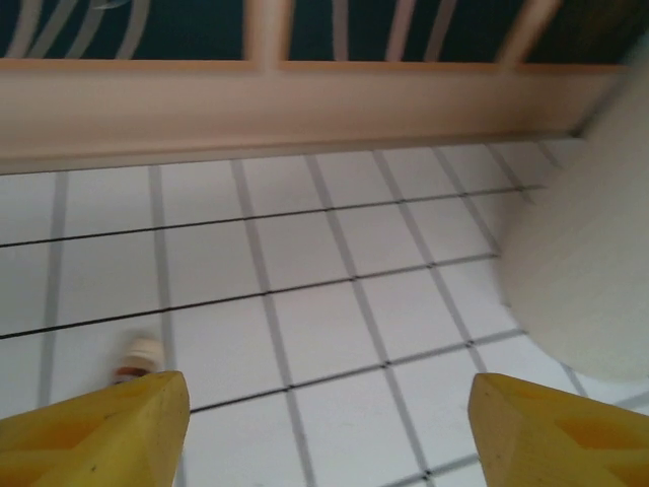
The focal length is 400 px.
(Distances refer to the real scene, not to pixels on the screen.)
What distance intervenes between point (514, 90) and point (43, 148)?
25.85 inches

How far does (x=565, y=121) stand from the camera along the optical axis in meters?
0.71

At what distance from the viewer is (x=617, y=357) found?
0.39 meters

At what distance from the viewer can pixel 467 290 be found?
1.532 feet

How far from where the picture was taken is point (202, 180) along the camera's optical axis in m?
0.49

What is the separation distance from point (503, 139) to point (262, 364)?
53.6 centimetres

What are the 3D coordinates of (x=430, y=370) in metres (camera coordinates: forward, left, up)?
(0.403, -0.109, -0.126)

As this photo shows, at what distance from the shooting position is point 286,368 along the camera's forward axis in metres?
0.38

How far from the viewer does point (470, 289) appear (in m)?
0.47

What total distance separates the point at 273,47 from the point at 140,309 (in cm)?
31.9

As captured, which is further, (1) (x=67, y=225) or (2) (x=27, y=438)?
(1) (x=67, y=225)

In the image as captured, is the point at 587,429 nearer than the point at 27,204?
Yes

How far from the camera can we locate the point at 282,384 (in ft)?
1.21

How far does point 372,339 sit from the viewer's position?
0.41 meters

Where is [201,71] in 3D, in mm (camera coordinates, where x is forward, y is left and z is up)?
(453, 138, 198)

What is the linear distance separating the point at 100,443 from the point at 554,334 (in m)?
0.45

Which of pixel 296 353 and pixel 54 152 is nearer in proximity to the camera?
pixel 296 353

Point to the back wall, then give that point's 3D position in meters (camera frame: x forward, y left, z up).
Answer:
(304, 101), at (0.526, 0.023, 0.189)
